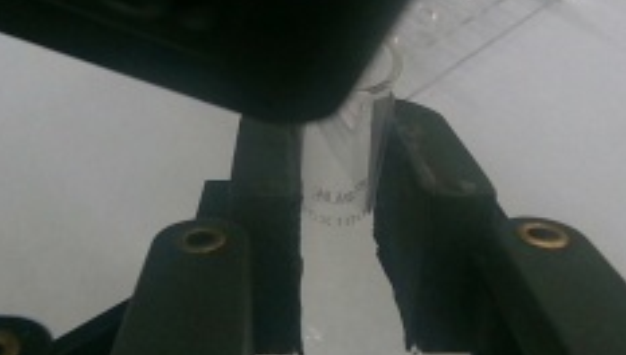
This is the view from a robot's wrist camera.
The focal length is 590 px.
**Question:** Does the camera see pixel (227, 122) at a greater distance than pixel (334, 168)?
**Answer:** yes

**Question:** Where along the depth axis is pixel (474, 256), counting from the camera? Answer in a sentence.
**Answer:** It's about 7.9 centimetres away.

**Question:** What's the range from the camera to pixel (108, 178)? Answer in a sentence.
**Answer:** The camera is 22.4 centimetres from pixel (108, 178).

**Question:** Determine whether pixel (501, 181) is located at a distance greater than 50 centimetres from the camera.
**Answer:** no

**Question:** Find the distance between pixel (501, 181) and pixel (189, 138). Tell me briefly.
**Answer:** Around 12.7 centimetres.

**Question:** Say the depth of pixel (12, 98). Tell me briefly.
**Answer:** Looks like 24.9 centimetres.

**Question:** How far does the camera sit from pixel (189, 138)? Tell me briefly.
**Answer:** Roughly 24.0 centimetres from the viewpoint.

